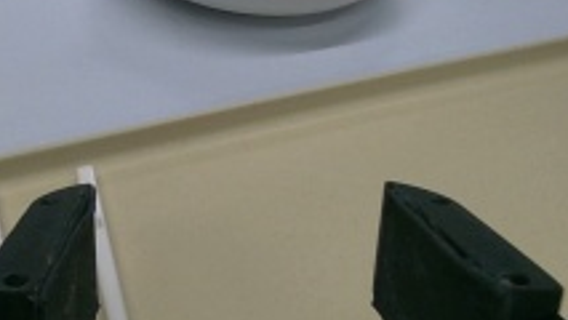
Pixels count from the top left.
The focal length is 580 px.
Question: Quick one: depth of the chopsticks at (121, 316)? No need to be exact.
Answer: 0.18 m

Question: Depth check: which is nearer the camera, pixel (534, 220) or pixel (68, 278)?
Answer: Pixel (68, 278)

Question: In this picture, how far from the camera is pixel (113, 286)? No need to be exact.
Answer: 0.19 m

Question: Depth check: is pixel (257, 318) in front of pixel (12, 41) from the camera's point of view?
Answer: Yes

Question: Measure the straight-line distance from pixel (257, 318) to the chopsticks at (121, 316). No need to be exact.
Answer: 0.05 m

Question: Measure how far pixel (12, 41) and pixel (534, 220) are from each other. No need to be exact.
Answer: 0.26 m

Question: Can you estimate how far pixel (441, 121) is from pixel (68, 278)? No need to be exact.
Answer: 0.23 m

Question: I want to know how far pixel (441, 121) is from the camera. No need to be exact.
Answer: 0.28 m

